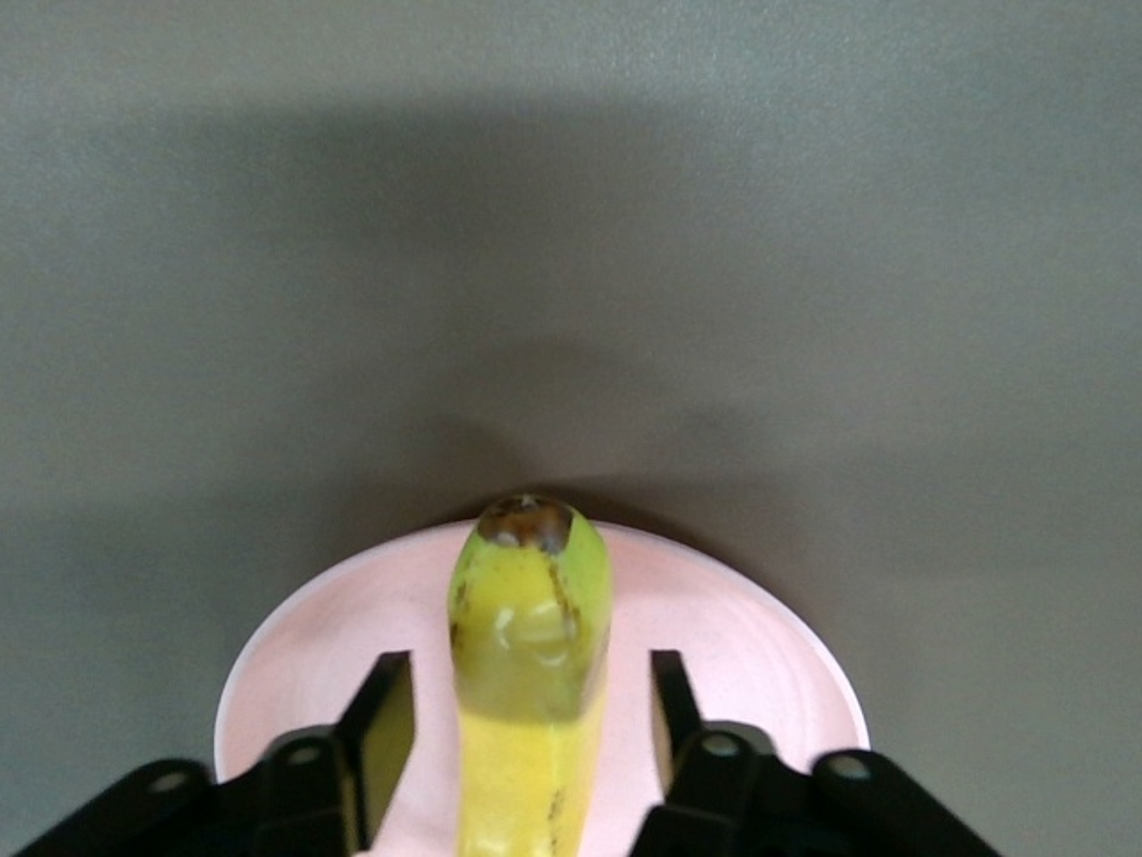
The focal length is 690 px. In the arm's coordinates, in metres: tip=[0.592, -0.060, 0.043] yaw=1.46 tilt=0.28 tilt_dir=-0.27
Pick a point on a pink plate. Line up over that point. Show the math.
Pink plate: pixel (752, 643)
Where the gripper would land: (529, 682)
Offset right in the picture ≈ 0.061 m
Offset up in the picture ≈ -0.015 m (as if seen from straight overhead; perspective puts the point's pixel above the landing spot)
Picture right, in the arm's axes = (cos(yaw), sin(yaw)) = (cos(1.46), sin(1.46)) = (0.111, 0.994)
Picture up, in the arm's axes = (-sin(yaw), cos(yaw)) = (-0.994, 0.111)
Move = offset right · picture right + offset up · picture up = 0.061 · (0.111, 0.994) + (-0.015) · (-0.994, 0.111) = (0.022, 0.059) m
Goal = tip + move = (0.592, -0.060) + (0.022, 0.059) = (0.614, -0.001) m
Length of the move = √(0.022² + 0.059²) = 0.063 m
Lined up already (within 0.02 m)? 0.063 ≥ 0.02, so no
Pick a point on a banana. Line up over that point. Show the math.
Banana: pixel (529, 624)
Where the gripper would land: (529, 682)
Offset right in the picture ≈ 0.004 m
Offset up in the picture ≈ 0.038 m
Picture right, in the arm's axes = (cos(yaw), sin(yaw)) = (cos(1.46), sin(1.46)) = (0.111, 0.994)
Picture up, in the arm's axes = (-sin(yaw), cos(yaw)) = (-0.994, 0.111)
Move = offset right · picture right + offset up · picture up = 0.004 · (0.111, 0.994) + 0.038 · (-0.994, 0.111) = (-0.037, 0.008) m
Goal = tip + move = (0.592, -0.060) + (-0.037, 0.008) = (0.555, -0.052) m
Length of the move = √((-0.037)² + 0.008²) = 0.038 m
Lined up already (within 0.02 m)? 0.038 ≥ 0.02, so no
